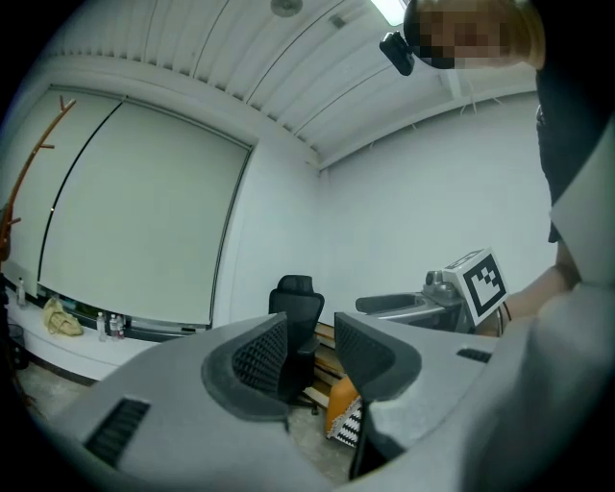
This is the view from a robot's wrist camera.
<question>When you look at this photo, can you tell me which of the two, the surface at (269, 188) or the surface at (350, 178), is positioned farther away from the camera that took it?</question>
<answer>surface at (350, 178)</answer>
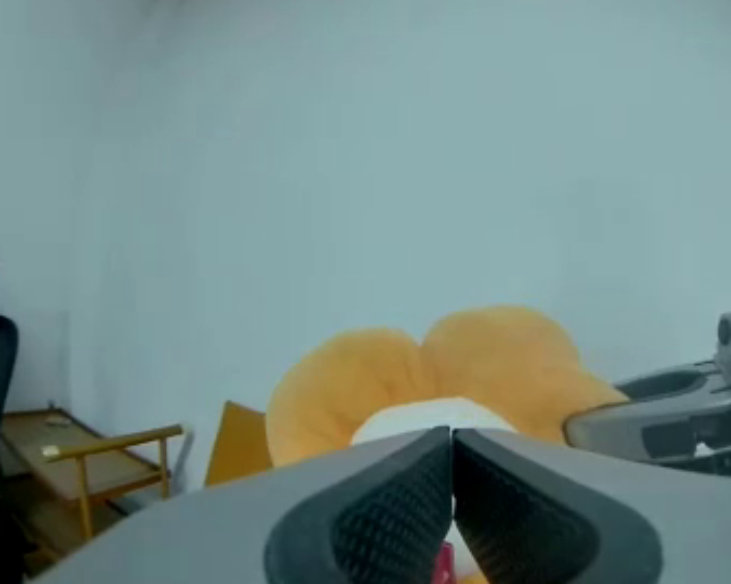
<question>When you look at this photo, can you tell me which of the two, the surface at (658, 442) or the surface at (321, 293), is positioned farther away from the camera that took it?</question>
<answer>surface at (321, 293)</answer>
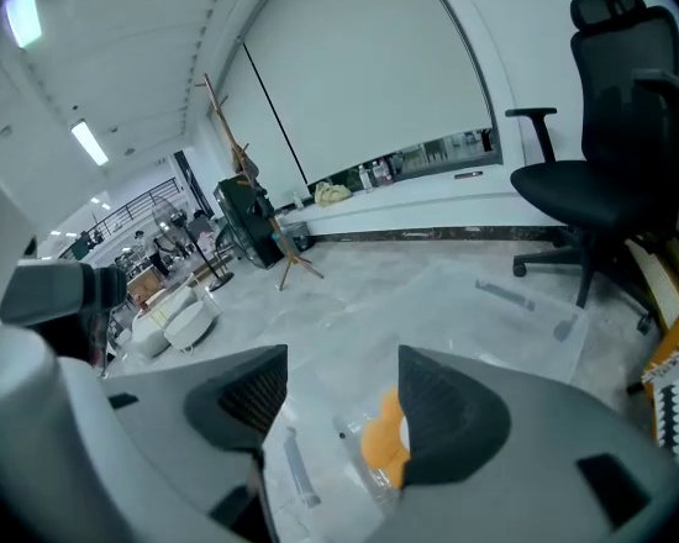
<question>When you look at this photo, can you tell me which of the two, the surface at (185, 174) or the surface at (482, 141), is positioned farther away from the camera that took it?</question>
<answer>surface at (185, 174)</answer>
